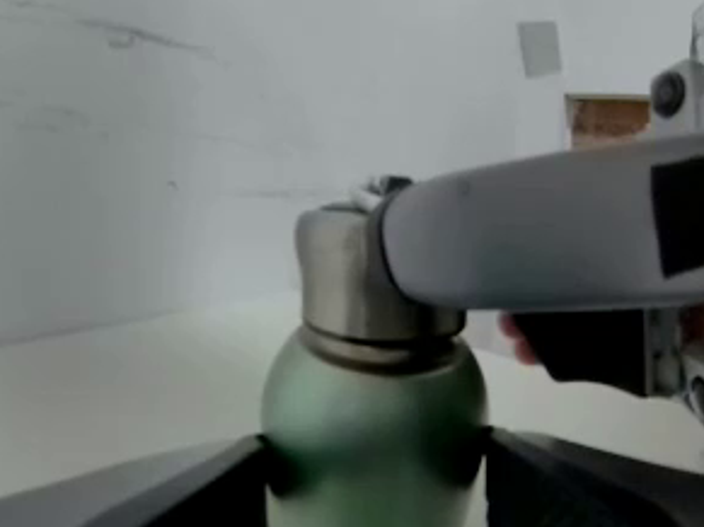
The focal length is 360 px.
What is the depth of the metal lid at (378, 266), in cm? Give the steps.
Real size ~ 3.3 cm
Endpoints: (374, 220), (385, 342)
Apparent size = sqrt((385 - 374)**2 + (342 - 220)**2) = 122 px
Depth = focal length * real size / apparent size = 360 * 3.3 / 122 = 9.7 cm
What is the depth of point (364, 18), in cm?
52.8
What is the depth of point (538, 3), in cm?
115.9
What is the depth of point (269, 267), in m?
0.476
